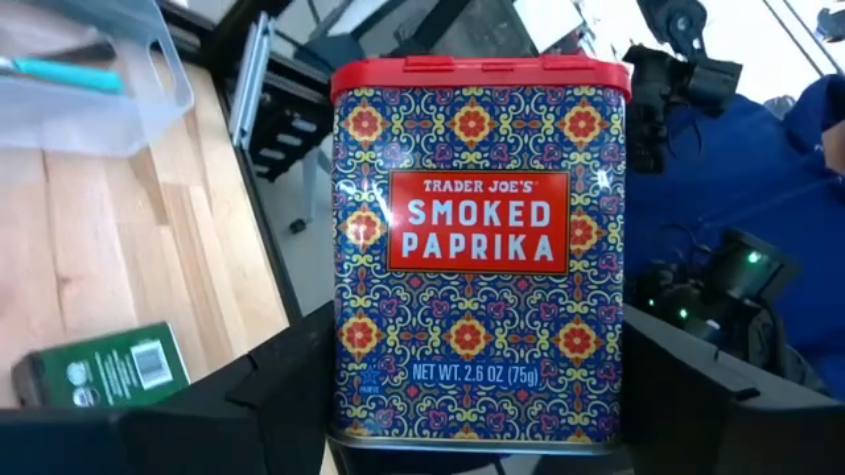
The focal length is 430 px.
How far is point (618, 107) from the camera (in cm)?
8.5
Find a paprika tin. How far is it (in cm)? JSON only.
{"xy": [479, 149], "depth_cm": 8.8}
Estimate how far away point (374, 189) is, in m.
0.09
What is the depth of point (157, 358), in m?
0.30
